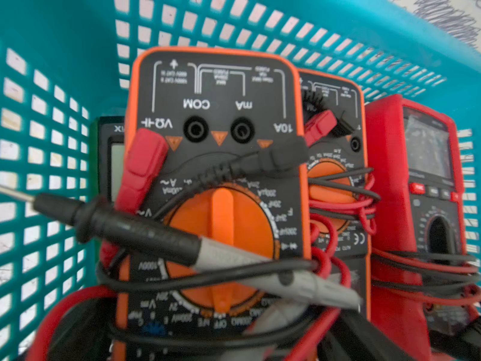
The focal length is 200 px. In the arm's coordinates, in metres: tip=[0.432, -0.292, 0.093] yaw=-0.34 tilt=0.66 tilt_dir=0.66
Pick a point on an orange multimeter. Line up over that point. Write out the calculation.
Orange multimeter: at (215, 186)
Spot straight below the gripper: (212, 290)
Error right in the image ≈ -0.009 m
Error up in the image ≈ 0.046 m
Image right, in the arm's axes = (cos(yaw), sin(yaw)) = (cos(-0.34), sin(-0.34)) = (0.943, -0.333)
Image up, in the arm's axes = (-sin(yaw), cos(yaw)) = (0.333, 0.943)
Move = error right × image right + error up × image up = -0.009 × (0.943, -0.333) + 0.046 × (0.333, 0.943) = (0.007, 0.046) m
Target = tip + move = (0.432, -0.292) + (0.007, 0.046) = (0.439, -0.246) m
Distance to move = √(0.007² + 0.046²) = 0.047 m
Lined up already (within 0.02 m)? 0.047 ≥ 0.02, so no
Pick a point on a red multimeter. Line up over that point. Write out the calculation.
Red multimeter: at (414, 203)
Spot straight below the gripper: (212, 290)
Error right in the image ≈ 0.140 m
Error up in the image ≈ 0.037 m
Image right, in the arm's axes = (cos(yaw), sin(yaw)) = (cos(-0.34), sin(-0.34)) = (0.943, -0.333)
Image up, in the arm's axes = (-sin(yaw), cos(yaw)) = (0.333, 0.943)
Move = error right × image right + error up × image up = 0.140 × (0.943, -0.333) + 0.037 × (0.333, 0.943) = (0.144, -0.012) m
Target = tip + move = (0.432, -0.292) + (0.144, -0.012) = (0.576, -0.304) m
Distance to move = √(0.144² + (-0.012)²) = 0.144 m
Lined up already (within 0.02 m)? 0.144 ≥ 0.02, so no
